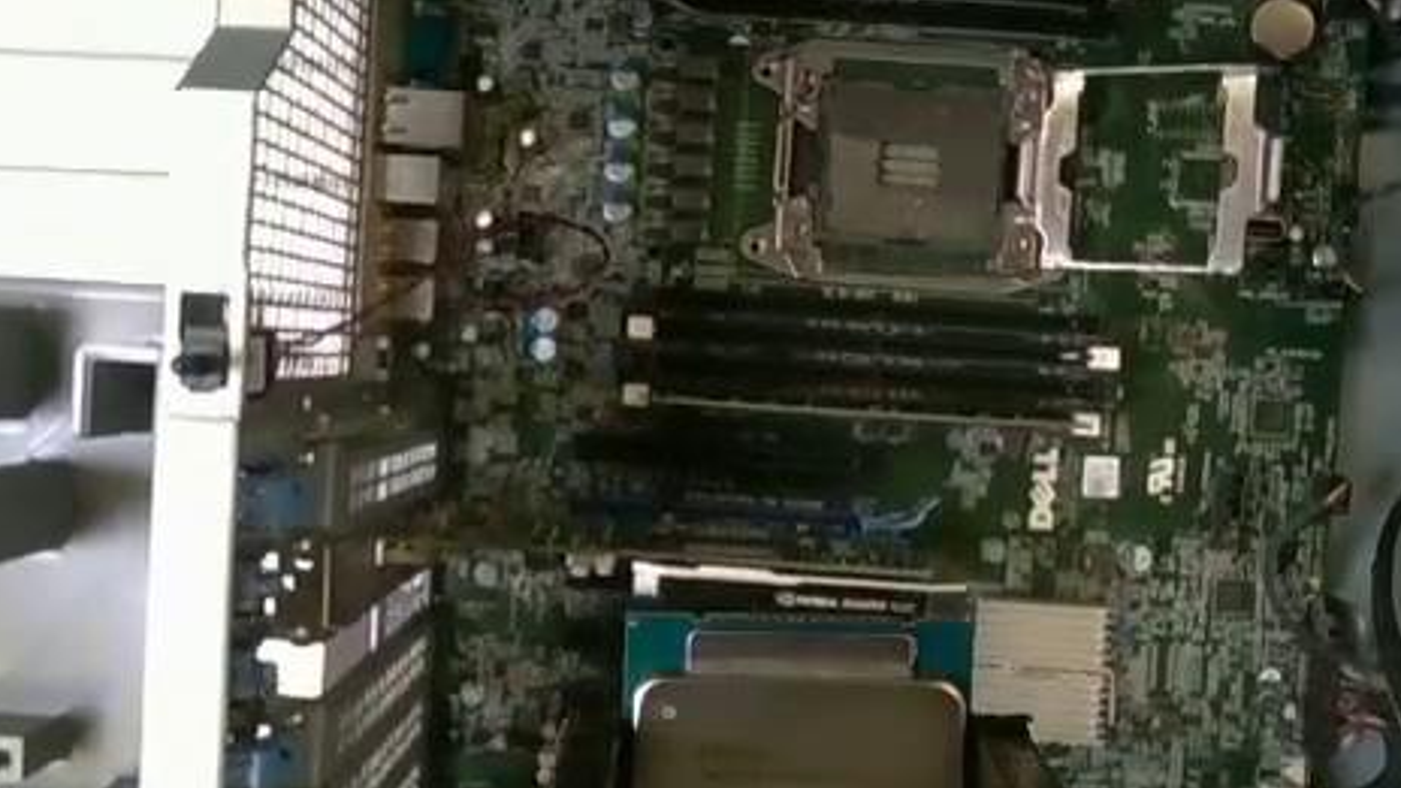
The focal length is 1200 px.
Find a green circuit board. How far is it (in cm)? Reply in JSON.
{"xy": [1133, 514], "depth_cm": 38.5}
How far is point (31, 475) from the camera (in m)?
0.39
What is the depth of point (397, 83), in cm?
37.4
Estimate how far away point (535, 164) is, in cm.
38.1
